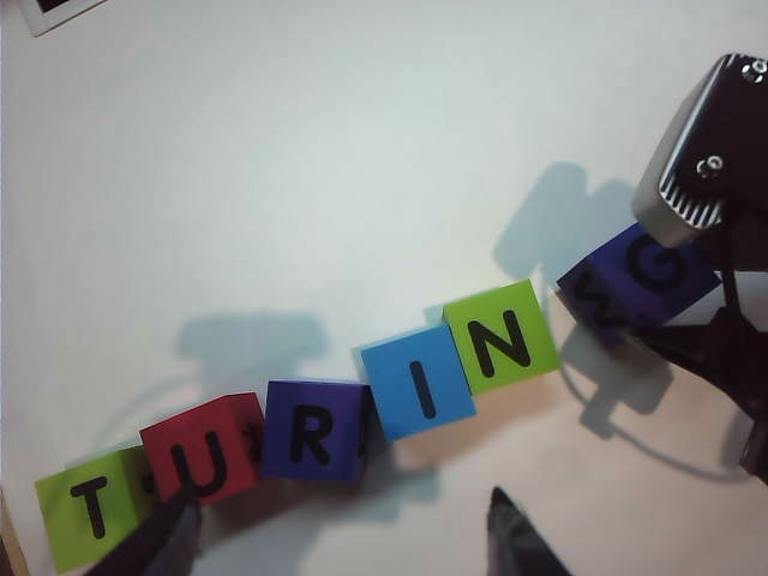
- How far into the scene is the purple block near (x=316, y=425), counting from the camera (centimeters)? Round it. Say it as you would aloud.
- twenty-nine centimetres
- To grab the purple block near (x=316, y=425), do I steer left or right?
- left
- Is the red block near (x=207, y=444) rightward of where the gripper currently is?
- nope
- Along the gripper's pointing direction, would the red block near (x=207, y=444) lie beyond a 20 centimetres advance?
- nope
